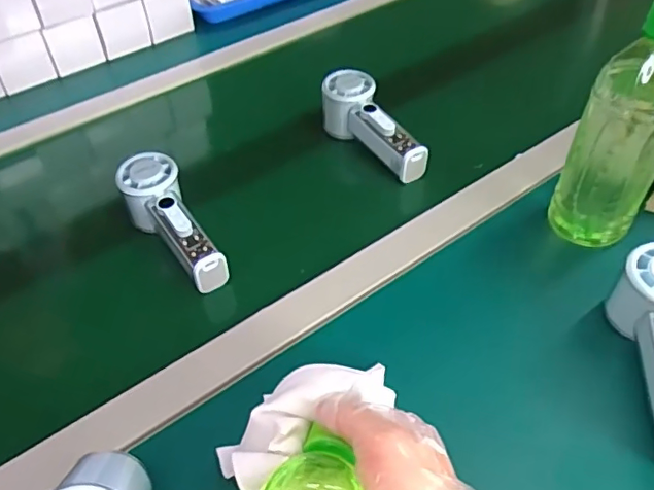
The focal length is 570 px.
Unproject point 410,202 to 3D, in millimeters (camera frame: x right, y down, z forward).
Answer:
(87, -45, 609)

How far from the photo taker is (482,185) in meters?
0.571

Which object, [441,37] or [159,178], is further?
[441,37]

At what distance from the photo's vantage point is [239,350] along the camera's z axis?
17.38 inches

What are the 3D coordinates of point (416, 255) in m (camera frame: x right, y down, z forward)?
(0.079, 0.010, 0.518)

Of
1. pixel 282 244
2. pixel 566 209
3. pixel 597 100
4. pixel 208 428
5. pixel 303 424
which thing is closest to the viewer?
pixel 303 424

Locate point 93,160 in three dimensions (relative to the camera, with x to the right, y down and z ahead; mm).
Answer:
(-348, -126, 837)

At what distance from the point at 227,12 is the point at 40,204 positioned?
0.402 m

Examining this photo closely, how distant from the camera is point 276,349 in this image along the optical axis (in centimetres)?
44.6

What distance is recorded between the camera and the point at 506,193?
564 millimetres

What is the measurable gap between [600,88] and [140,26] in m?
0.615

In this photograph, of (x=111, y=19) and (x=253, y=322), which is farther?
(x=111, y=19)

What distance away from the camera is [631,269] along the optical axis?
0.423 metres

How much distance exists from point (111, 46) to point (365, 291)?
54.0cm

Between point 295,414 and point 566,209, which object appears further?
point 566,209

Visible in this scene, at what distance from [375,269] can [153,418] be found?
21.9cm

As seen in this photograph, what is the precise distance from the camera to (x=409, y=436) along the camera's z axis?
30.1 cm

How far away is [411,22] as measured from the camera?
46.96 inches

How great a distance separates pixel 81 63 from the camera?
76.4cm

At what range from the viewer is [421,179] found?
1.999ft

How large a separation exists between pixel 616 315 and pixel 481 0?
92.0 cm

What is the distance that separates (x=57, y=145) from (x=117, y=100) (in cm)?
10.4

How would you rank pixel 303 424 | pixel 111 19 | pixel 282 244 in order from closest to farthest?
pixel 303 424 < pixel 282 244 < pixel 111 19
